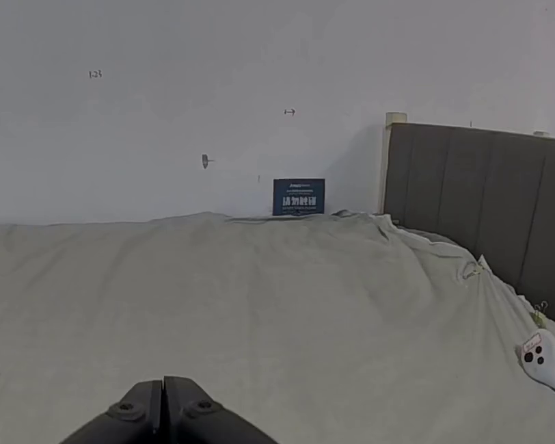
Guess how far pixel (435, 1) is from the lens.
Maybe 124.2cm.
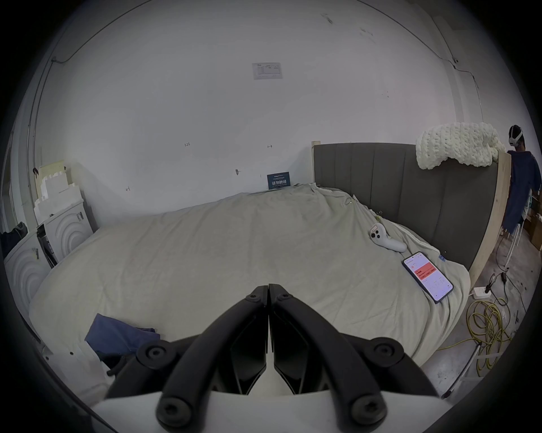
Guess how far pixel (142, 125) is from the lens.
Maybe 84.2cm.
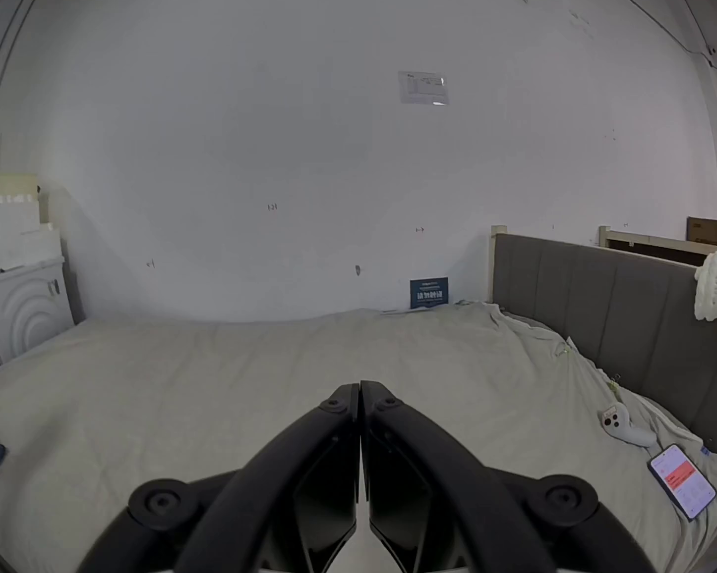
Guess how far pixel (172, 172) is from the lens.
Maybe 100.3cm.
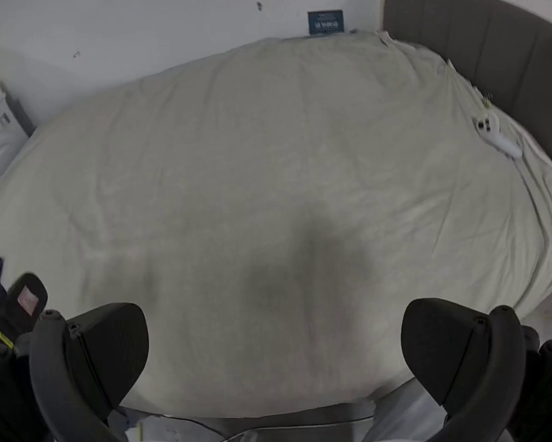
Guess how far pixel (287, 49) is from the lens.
Maybe 74.2cm.
